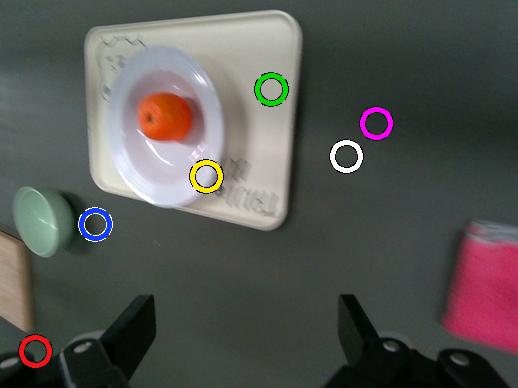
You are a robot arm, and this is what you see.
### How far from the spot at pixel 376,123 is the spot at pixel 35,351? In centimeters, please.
97.0 cm.

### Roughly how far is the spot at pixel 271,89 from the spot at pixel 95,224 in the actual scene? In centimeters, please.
43.6 cm.

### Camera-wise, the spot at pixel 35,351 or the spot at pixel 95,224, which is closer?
The spot at pixel 95,224.

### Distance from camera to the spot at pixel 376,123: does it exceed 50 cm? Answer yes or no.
No.

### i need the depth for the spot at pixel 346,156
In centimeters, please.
35.9 cm.

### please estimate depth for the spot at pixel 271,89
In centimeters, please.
38.7 cm.

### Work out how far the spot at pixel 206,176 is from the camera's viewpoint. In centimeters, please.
41.5 cm.

